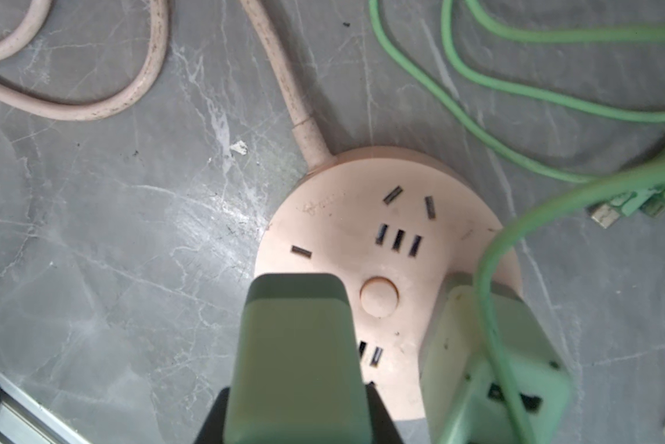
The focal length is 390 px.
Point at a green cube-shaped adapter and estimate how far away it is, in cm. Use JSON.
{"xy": [292, 358], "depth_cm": 7.9}
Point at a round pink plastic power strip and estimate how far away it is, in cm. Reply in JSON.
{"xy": [382, 231], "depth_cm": 14.5}
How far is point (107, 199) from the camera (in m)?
0.198
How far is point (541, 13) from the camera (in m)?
0.145
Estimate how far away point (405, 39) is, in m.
0.156
